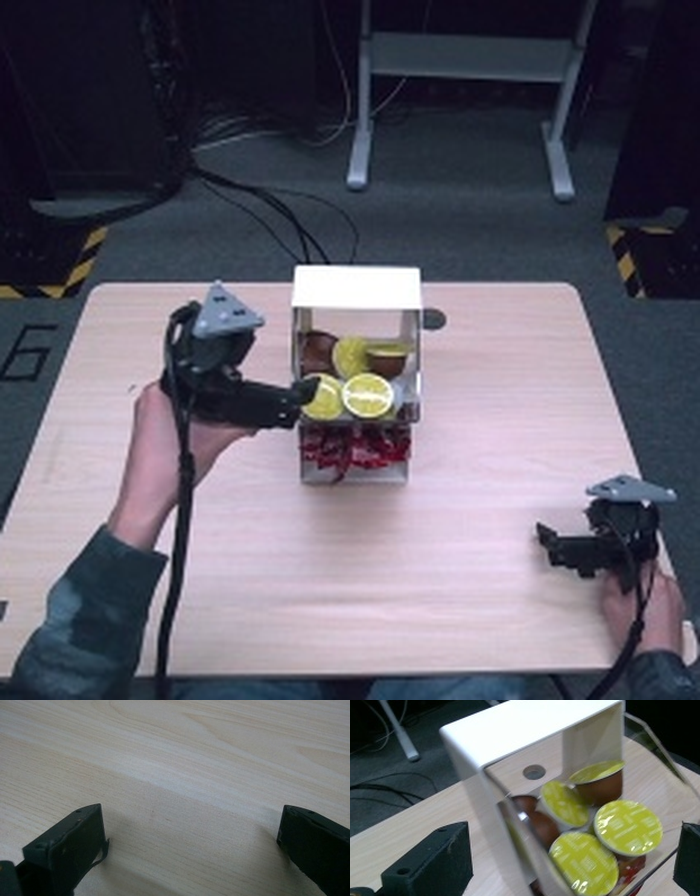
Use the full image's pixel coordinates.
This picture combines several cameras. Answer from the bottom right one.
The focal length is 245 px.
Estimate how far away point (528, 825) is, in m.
0.14
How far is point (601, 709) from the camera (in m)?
0.20
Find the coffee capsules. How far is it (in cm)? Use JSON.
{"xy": [584, 864], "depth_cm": 18.0}
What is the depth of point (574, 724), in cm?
18.7
